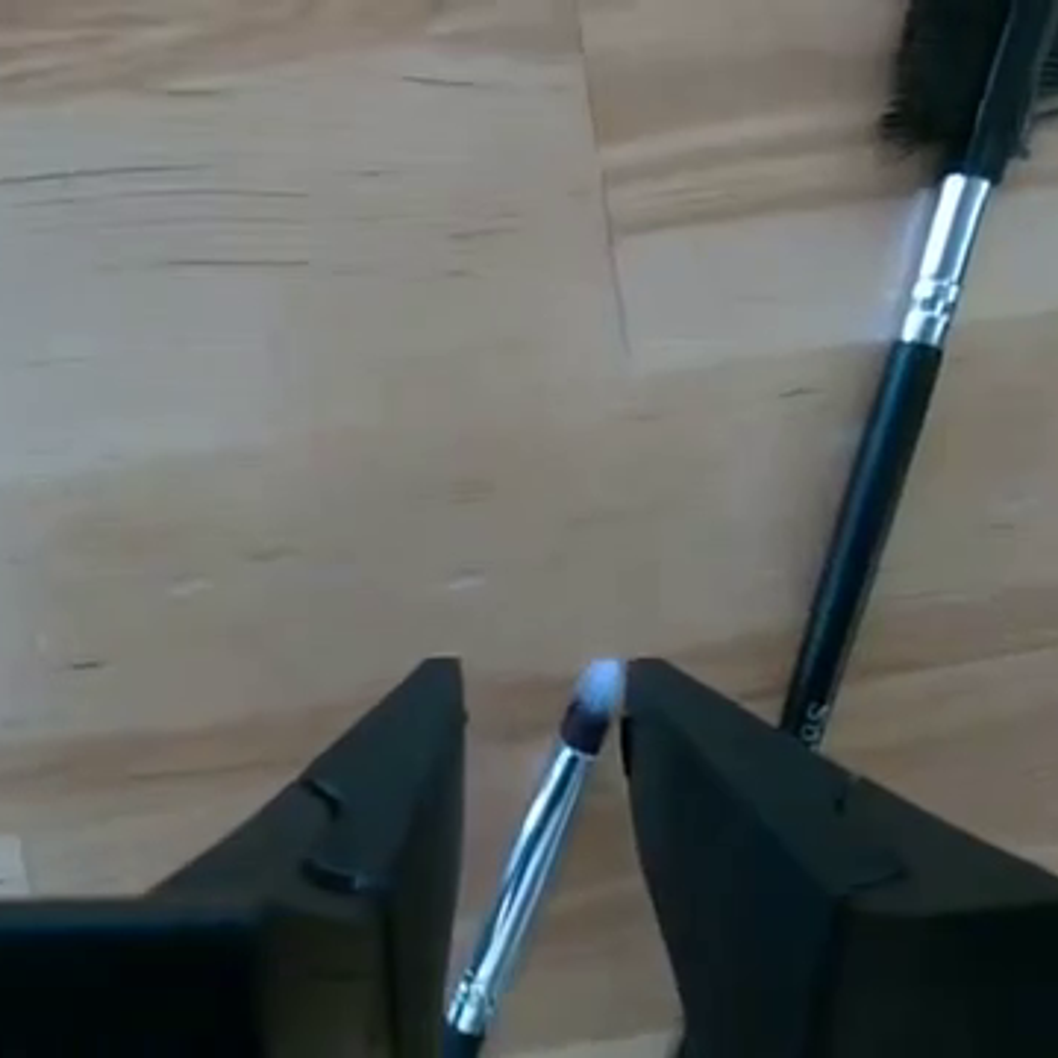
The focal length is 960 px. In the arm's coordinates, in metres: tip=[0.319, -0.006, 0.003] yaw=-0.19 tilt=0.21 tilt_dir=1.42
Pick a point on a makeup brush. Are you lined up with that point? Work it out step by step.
Makeup brush: at (994, 63)
Spot straight below the gripper: (552, 660)
Gap right in the image ≈ 0.051 m
Gap up in the image ≈ 0.074 m
Image right, in the arm's axes = (cos(yaw), sin(yaw)) = (cos(-0.19), sin(-0.19)) = (0.982, -0.189)
Image up, in the arm's axes = (-sin(yaw), cos(yaw)) = (0.189, 0.982)
Move = gap right × image right + gap up × image up = 0.051 × (0.982, -0.189) + 0.074 × (0.189, 0.982) = (0.064, 0.063) m
New position = tip + move = (0.319, -0.006) + (0.064, 0.063) = (0.383, 0.057) m
Distance to move = √(0.064² + 0.063²) = 0.090 m
Lined up (within 0.02 m)? 0.090 ≥ 0.02, so no
